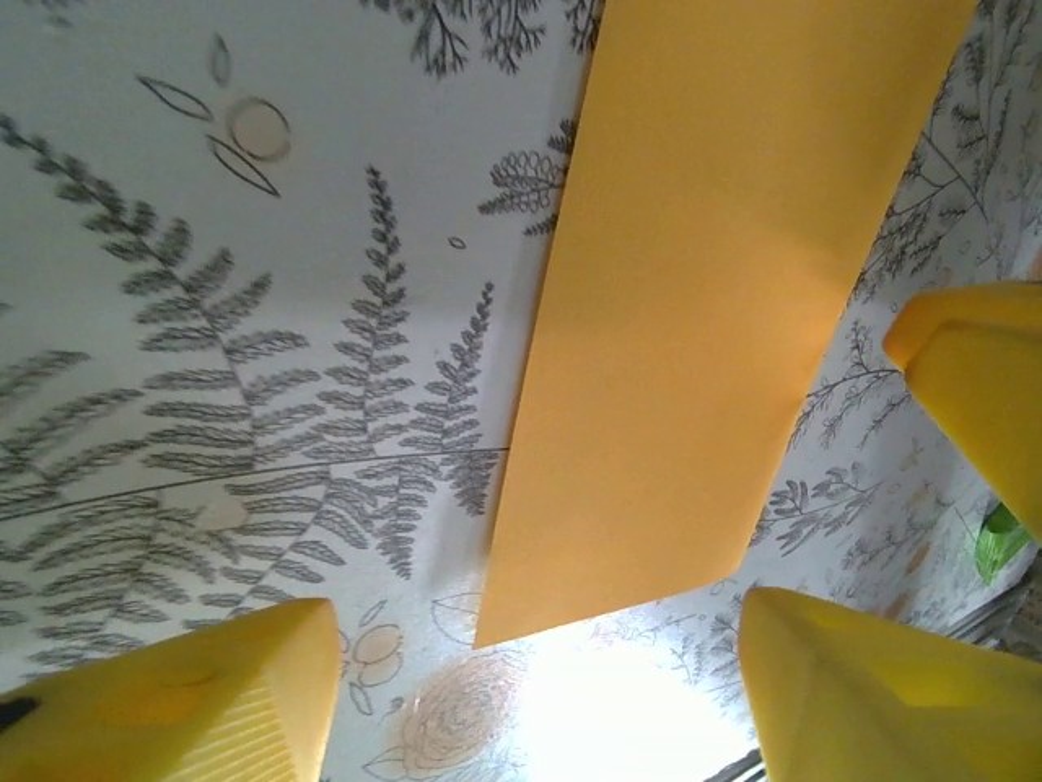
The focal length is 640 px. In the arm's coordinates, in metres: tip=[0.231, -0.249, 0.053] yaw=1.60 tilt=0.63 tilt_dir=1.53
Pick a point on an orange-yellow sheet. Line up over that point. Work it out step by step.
Orange-yellow sheet: at (700, 310)
Where the gripper would land: (418, 497)
Error right in the image ≈ 0.070 m
Error up in the image ≈ 0.023 m
Image right, in the arm's axes = (cos(yaw), sin(yaw)) = (cos(1.60), sin(1.60)) = (-0.029, 1.000)
Image up, in the arm's axes = (-sin(yaw), cos(yaw)) = (-1.000, -0.029)
Move = error right × image right + error up × image up = 0.070 × (-0.029, 1.000) + 0.023 × (-1.000, -0.029) = (-0.025, 0.069) m
Goal = tip + move = (0.231, -0.249) + (-0.025, 0.069) = (0.206, -0.180) m
Length of the move = √((-0.025)² + 0.069²) = 0.073 m
Lined up already (within 0.02 m)? 0.073 ≥ 0.02, so no
